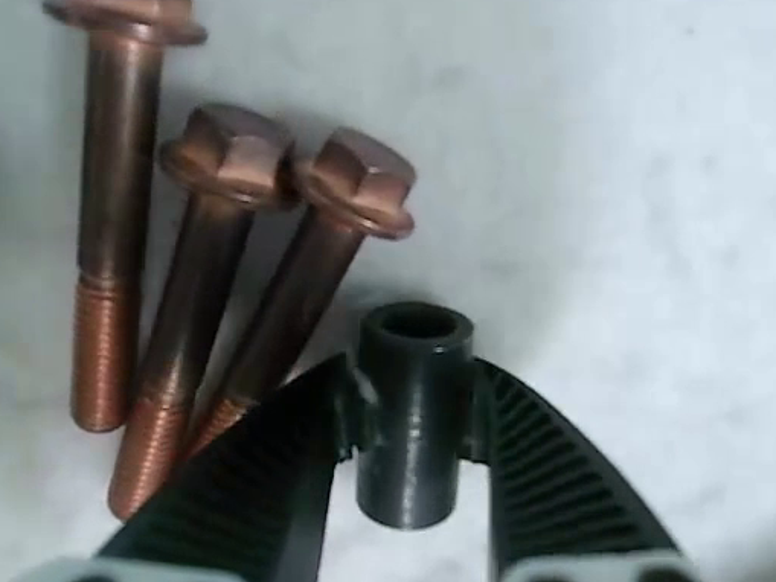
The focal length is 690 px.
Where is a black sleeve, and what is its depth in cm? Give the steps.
Position in the image: (413, 430)
Opposite edges: (412, 302), (412, 529)
Span in the image = 529 - 302 = 227 px
Real span ≈ 4.0 cm
Depth = focal length * real span / span in the image = 690 * 4.0 / 227 = 12.2 cm
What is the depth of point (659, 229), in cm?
12.2
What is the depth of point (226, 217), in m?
0.111
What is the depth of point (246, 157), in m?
0.105
